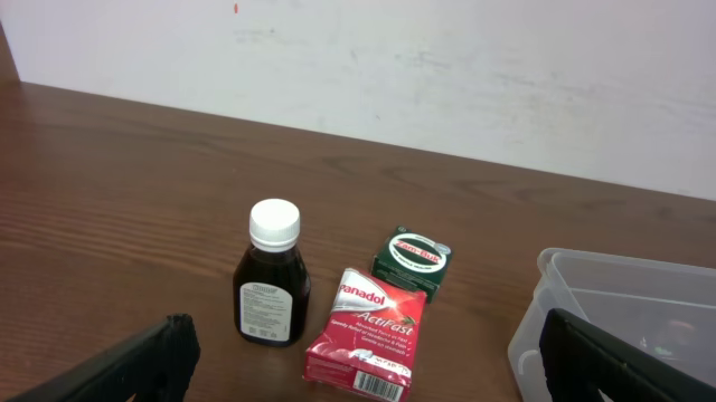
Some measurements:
**How far should the fingers shift up or down, in the wrist frame, to be in line with the red Panadol packet?
a: up: 0.120 meters
b: down: 0.120 meters**
b: down: 0.120 meters

**how much do we shift the wrist sideways to center the fingers on the box @ (x=411, y=261)
a: left: 0.046 meters
b: right: 0.046 meters**
b: right: 0.046 meters

**What's the range from the camera to the box @ (x=411, y=261)?
a: 0.468 meters
b: 0.662 meters
c: 0.331 meters
d: 0.936 meters**
c: 0.331 meters

**How far past the fingertips, in the pointing direction, is the red Panadol packet?
a: 0.099 meters
b: 0.160 meters**
a: 0.099 meters

